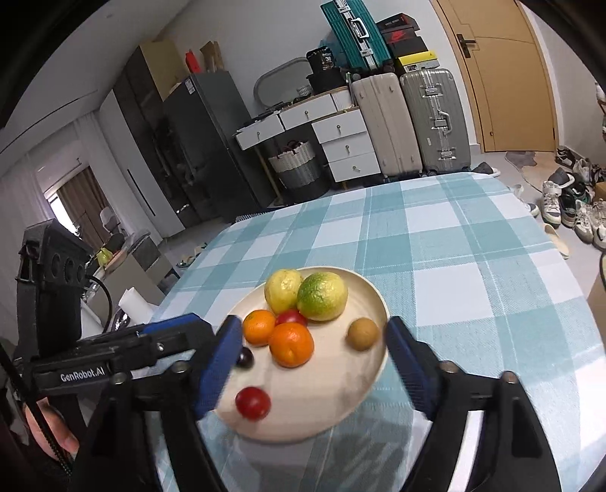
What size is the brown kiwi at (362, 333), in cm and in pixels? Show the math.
Physical span ≈ 3.2 cm
Edge pixels: (350, 347), (373, 321)
Apparent span = √((373 − 350)² + (347 − 321)²) = 35 px
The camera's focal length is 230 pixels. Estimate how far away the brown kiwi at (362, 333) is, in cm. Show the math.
Distance = focal length × physical span ÷ apparent span = 230 × 3.2 ÷ 35 = 21.0 cm
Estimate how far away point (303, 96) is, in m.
1.523
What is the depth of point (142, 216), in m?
2.875
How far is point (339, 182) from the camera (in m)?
1.856
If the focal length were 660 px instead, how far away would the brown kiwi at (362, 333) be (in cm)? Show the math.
Distance = focal length × physical span ÷ apparent span = 660 × 3.2 ÷ 35 = 60.3 cm
